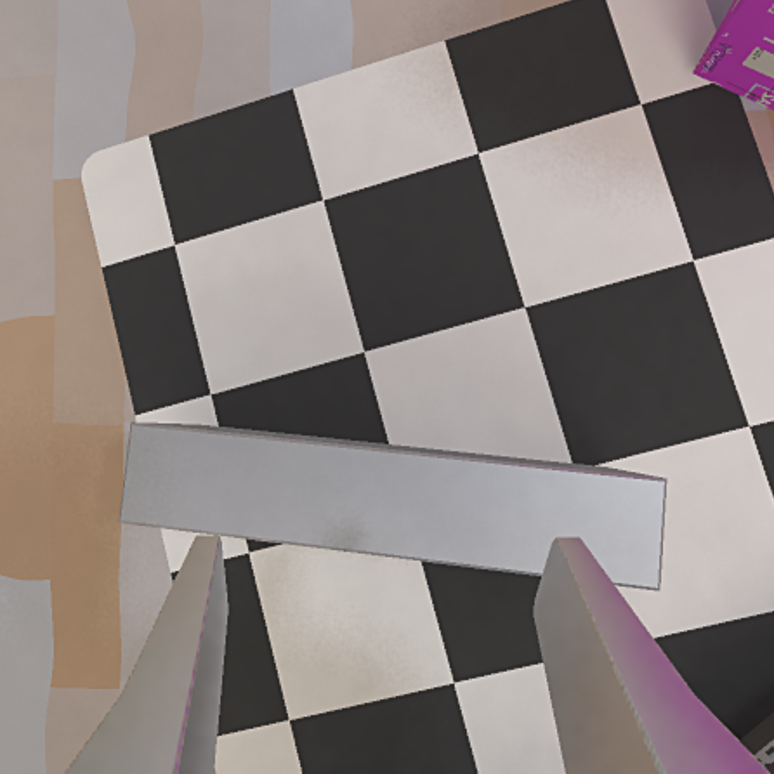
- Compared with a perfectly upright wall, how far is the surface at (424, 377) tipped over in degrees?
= 90
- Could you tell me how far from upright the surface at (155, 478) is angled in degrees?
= 90
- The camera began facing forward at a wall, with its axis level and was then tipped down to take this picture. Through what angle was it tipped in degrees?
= 85
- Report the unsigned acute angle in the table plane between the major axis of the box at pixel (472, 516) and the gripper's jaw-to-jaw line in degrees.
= 5
